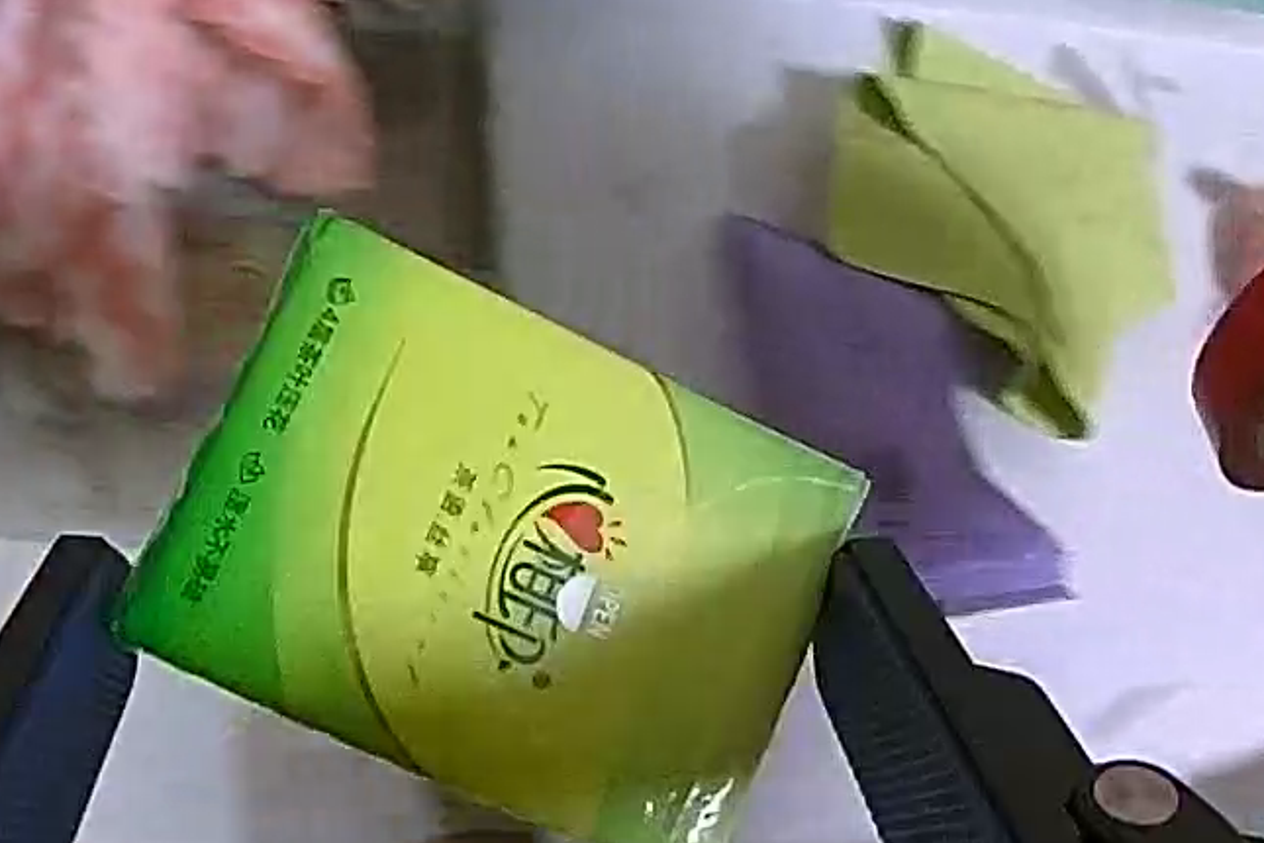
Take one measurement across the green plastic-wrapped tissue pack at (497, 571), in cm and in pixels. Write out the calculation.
Real size ~ 4.4 cm
Edges: (400, 767), (608, 350)
Size in pixels = sqrt((608 - 400)**2 + (767 - 350)**2) = 466 px
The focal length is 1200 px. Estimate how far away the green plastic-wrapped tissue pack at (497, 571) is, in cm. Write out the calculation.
Distance = focal length * real size / size in pixels = 1200 * 4.4 / 466 = 11.3 cm
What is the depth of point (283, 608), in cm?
10.1
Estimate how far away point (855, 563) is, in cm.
10.4
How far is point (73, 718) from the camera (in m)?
0.091
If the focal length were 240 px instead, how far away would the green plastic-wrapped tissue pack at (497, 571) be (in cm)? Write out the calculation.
Distance = focal length * real size / size in pixels = 240 * 4.4 / 466 = 2.3 cm
